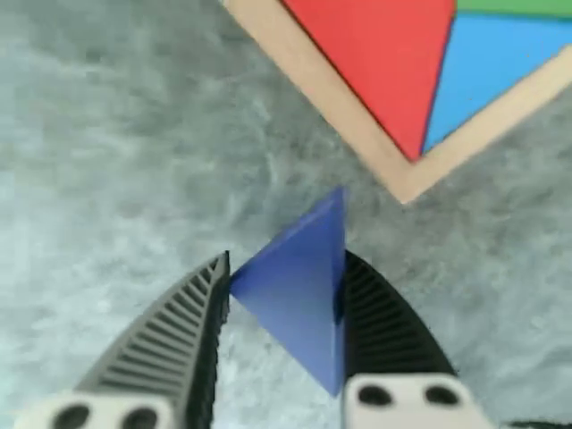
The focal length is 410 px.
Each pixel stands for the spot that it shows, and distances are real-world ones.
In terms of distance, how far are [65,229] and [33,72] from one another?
0.05 metres

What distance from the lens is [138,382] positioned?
79 millimetres

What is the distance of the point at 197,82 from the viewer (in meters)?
0.10

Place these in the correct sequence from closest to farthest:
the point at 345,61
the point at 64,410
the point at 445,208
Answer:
the point at 64,410 < the point at 345,61 < the point at 445,208

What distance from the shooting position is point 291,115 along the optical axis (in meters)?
0.11

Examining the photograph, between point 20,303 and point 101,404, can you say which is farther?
point 20,303

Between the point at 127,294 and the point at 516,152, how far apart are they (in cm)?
13.0

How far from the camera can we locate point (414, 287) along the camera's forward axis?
0.15 m

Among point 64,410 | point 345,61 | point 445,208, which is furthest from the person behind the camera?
point 445,208

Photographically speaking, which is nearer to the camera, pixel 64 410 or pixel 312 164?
pixel 64 410

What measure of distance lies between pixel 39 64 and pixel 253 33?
5.1 centimetres

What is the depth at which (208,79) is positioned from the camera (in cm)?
10.0

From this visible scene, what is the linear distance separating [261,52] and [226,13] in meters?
0.01

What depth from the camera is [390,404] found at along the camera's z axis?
0.07 m

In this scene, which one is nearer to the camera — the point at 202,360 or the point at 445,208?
the point at 202,360

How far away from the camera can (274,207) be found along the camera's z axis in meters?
0.12

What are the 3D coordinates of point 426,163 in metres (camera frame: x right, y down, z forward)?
(0.041, -0.013, 0.111)

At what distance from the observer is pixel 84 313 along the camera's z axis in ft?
0.46

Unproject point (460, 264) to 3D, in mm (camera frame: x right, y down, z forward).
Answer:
(64, 19, 142)

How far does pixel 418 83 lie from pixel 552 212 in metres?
0.07

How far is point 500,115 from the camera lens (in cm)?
10.5

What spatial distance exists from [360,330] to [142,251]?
0.237 ft

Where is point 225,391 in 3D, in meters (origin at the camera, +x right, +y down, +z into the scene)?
(-0.021, 0.075, 0.167)
